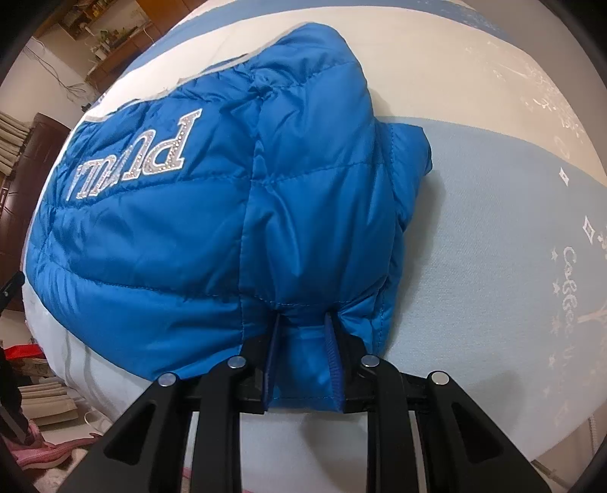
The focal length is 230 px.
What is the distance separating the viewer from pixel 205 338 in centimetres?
10.6

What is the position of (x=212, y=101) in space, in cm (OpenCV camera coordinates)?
(-6.3, -10.8, 12.5)

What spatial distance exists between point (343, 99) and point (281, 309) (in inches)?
4.41

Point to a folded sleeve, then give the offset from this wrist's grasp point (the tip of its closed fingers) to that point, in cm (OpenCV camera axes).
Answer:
(410, 152), offset (5.6, -9.4, -2.2)

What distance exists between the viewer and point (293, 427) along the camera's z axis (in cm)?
12.2

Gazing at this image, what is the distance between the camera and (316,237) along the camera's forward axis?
9.5 cm

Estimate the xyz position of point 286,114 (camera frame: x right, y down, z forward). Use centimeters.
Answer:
(-0.9, -7.7, 10.7)

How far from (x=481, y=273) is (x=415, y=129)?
3.91 inches

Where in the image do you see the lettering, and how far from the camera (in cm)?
[133, 159], 12.1 cm

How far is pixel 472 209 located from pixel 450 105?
10.7 centimetres

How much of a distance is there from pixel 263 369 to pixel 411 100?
223mm

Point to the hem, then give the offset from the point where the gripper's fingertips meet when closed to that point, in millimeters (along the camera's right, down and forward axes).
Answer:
(304, 364), offset (-1, 17, -20)

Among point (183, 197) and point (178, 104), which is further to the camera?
point (178, 104)

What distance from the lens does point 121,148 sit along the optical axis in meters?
0.147

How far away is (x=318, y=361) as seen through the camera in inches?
4.29

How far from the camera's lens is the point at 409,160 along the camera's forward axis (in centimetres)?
10.7

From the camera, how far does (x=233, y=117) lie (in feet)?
0.379

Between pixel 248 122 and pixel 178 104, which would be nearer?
pixel 248 122

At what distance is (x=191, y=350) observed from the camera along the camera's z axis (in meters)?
0.106
